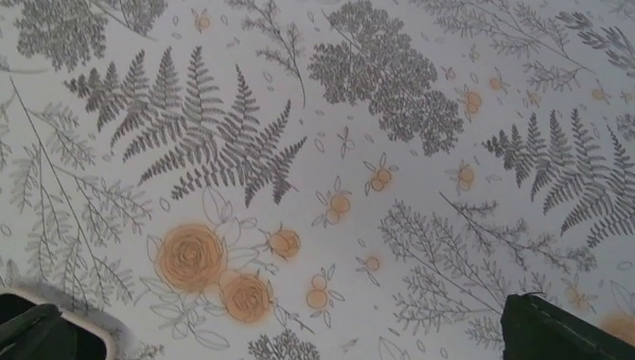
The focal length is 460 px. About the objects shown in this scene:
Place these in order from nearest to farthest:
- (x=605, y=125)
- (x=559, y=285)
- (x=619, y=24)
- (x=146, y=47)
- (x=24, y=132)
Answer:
(x=24, y=132) < (x=146, y=47) < (x=559, y=285) < (x=605, y=125) < (x=619, y=24)

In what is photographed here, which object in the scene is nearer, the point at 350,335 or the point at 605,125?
the point at 350,335

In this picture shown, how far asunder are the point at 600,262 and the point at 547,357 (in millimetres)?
295

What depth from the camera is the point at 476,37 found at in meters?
0.358

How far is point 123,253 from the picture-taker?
0.259m

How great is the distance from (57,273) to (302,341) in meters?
0.146

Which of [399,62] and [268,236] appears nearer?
[268,236]

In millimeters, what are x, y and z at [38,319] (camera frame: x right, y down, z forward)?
(-52, 26, 81)

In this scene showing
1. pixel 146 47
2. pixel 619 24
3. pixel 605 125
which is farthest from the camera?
pixel 619 24

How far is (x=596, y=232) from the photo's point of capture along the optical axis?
340 mm

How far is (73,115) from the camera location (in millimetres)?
270

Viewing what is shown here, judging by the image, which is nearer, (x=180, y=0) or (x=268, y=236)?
(x=268, y=236)

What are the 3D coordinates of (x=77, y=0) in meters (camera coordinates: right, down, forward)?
(-0.161, -0.121, 0.289)

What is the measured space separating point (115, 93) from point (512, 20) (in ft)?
1.008

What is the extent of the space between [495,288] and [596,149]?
0.461 feet

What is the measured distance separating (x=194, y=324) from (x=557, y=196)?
0.866 ft

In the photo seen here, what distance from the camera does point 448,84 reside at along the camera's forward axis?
34.1 centimetres

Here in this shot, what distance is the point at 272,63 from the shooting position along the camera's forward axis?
0.312 metres

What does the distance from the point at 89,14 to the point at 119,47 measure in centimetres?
3.1

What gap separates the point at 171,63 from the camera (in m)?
0.294

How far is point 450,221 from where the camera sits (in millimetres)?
315

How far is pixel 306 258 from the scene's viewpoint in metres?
0.285

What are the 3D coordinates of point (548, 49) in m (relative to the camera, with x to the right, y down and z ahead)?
(0.183, -0.104, 0.372)
